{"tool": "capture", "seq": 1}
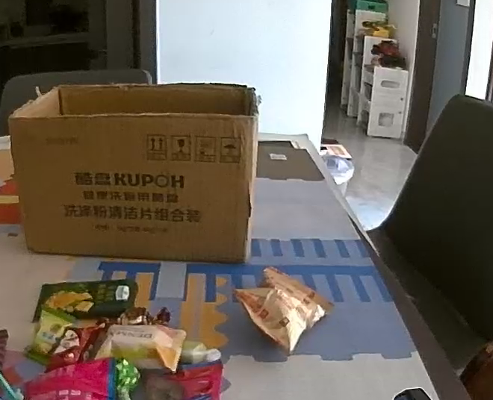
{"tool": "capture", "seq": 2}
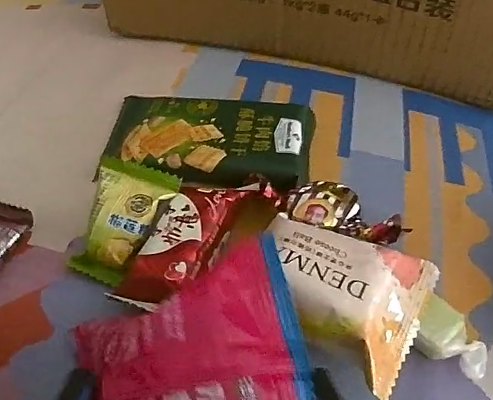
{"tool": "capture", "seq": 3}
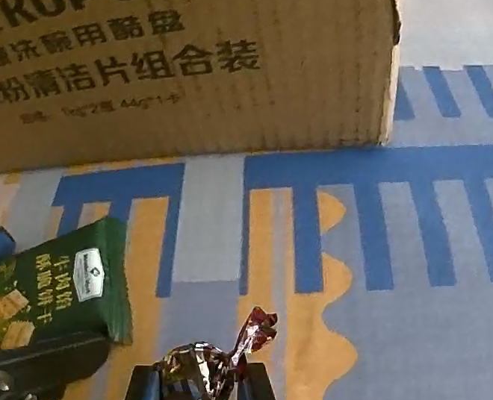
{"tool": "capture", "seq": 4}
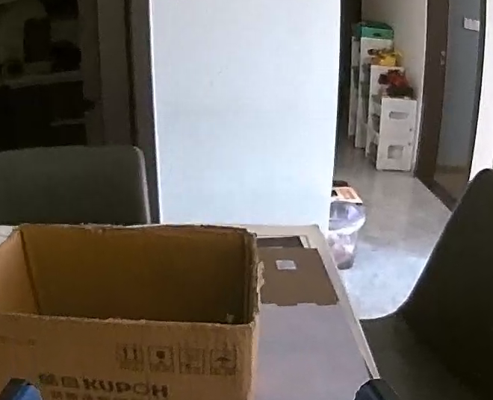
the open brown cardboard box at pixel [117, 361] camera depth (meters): 0.30
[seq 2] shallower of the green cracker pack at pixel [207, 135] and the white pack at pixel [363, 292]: white pack
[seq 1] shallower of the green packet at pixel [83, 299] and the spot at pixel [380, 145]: green packet at pixel [83, 299]
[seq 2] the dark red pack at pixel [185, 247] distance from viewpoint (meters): 0.14
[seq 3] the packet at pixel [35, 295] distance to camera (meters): 0.15
